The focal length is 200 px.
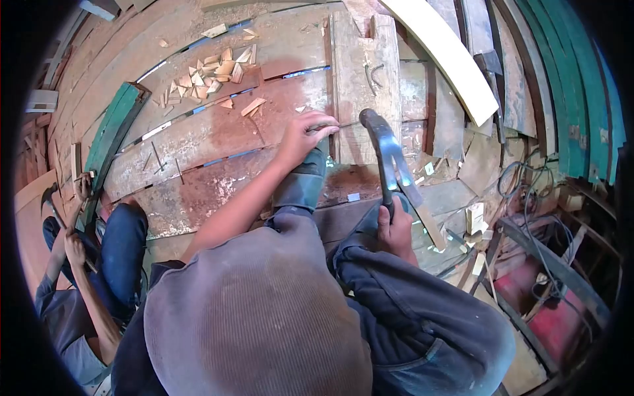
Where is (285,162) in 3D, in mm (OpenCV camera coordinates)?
(-69, -57, 351)

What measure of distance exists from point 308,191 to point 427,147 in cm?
31.5

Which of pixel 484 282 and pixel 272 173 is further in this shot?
pixel 484 282

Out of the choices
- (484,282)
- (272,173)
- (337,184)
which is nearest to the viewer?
(272,173)

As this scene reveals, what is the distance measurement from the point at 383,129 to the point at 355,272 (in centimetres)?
30.6

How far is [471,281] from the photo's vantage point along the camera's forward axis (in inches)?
25.96

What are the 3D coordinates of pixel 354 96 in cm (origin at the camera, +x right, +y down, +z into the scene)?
(5.9, -19.1, 36.0)

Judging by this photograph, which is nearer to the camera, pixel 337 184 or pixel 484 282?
pixel 337 184

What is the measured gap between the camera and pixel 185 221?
0.51 meters

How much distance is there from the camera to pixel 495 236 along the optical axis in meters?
0.56

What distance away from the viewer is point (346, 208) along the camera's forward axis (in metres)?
0.52

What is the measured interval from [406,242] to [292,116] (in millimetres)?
355

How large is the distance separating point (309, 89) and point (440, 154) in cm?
33.9

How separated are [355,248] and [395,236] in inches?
3.98

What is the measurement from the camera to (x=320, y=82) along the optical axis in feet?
1.32

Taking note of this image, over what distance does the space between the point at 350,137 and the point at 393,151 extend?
0.635ft

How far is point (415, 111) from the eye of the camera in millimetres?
433

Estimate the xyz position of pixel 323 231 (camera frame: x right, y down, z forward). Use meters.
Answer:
(-0.001, 0.099, 0.540)

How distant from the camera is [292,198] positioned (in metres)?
0.43

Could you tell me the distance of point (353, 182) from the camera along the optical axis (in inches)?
19.46

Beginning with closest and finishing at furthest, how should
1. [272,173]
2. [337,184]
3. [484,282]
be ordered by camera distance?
[272,173], [337,184], [484,282]

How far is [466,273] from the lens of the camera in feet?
2.20
